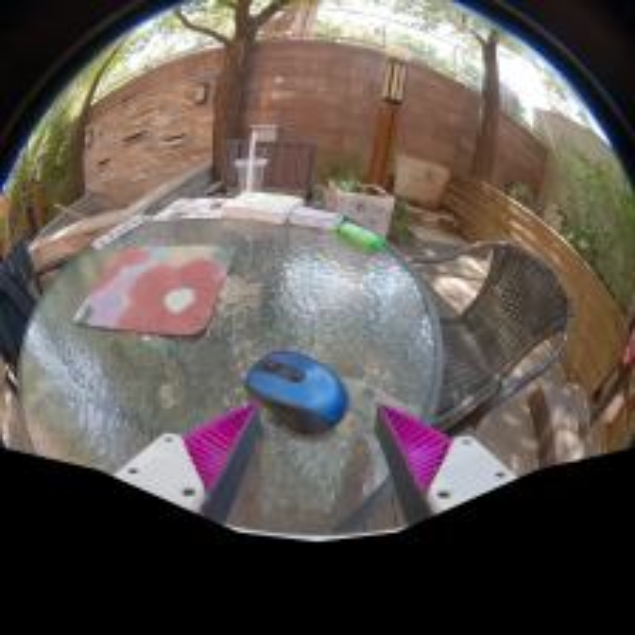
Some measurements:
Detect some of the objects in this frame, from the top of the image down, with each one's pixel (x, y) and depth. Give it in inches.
clear plastic cup: [242, 165], 20.5 in
brown wooden bench: [290, 165], 42.2 in
white planter box: [369, 208], 63.4 in
white book: [273, 208], 19.1 in
white book: [185, 208], 21.3 in
white book: [304, 216], 18.9 in
green bottle: [350, 231], 17.9 in
floral mouse pad: [174, 290], 12.0 in
black wicker chair: [520, 301], 25.1 in
blue computer mouse: [301, 392], 7.5 in

